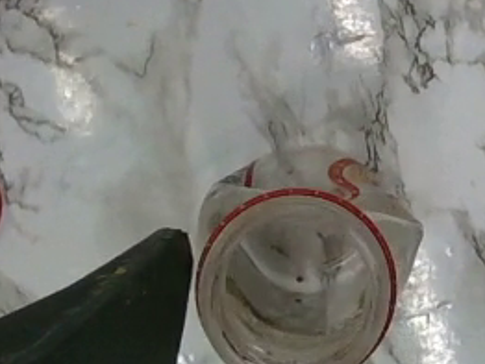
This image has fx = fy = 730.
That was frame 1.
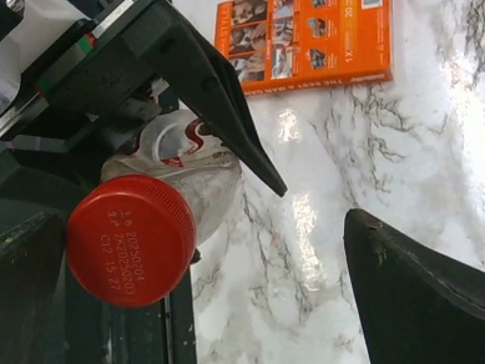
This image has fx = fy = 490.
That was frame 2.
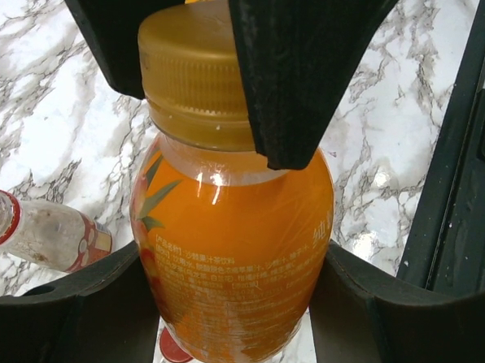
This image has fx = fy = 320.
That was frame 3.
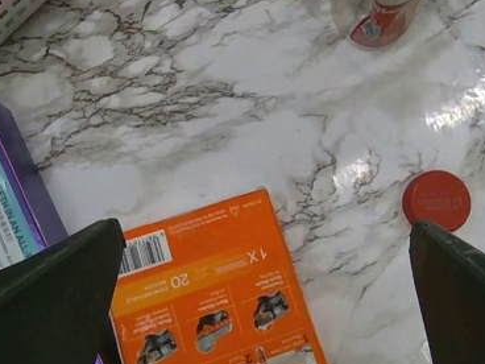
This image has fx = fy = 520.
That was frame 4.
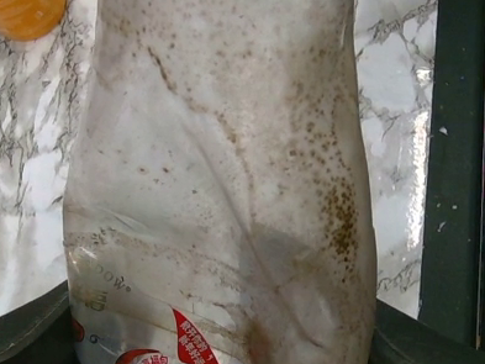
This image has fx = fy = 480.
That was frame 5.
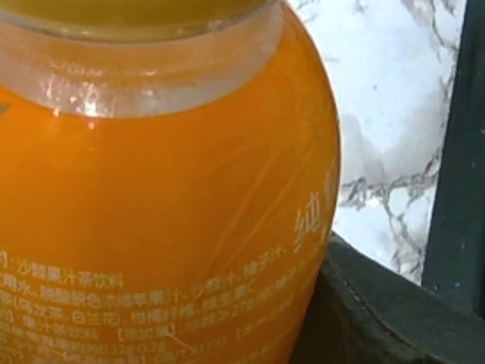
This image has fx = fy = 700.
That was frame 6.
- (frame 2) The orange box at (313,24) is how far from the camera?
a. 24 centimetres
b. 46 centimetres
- b.
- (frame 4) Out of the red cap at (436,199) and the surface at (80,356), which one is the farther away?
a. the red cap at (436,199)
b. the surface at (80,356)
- a.
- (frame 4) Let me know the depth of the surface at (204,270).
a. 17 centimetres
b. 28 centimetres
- b.
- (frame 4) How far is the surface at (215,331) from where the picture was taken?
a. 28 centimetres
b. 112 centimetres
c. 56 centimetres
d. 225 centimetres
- a.
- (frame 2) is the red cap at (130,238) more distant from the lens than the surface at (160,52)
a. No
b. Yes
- a.
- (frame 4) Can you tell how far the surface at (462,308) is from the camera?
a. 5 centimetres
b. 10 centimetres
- b.
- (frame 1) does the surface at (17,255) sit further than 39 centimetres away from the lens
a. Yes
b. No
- b.
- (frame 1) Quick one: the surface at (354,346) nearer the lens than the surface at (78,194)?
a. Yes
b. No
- a.
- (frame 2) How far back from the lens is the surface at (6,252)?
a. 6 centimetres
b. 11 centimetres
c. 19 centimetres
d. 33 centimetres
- b.
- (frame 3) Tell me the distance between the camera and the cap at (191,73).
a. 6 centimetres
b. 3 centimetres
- a.
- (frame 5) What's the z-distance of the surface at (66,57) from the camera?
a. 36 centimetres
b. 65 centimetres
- a.
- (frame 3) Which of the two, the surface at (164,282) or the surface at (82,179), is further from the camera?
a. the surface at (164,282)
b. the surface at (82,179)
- b.
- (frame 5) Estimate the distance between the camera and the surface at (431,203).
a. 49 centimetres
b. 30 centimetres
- b.
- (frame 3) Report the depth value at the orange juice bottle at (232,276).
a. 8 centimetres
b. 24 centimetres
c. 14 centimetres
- a.
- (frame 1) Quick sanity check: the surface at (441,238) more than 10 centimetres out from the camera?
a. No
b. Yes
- b.
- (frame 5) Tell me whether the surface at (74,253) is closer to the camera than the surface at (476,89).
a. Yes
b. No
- a.
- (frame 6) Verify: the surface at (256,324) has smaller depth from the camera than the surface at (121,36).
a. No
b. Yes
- a.
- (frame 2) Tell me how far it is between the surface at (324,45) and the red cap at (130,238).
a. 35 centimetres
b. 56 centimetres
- a.
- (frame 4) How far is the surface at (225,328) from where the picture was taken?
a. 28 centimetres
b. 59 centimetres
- a.
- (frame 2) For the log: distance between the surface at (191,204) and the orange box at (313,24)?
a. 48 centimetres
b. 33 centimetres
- b.
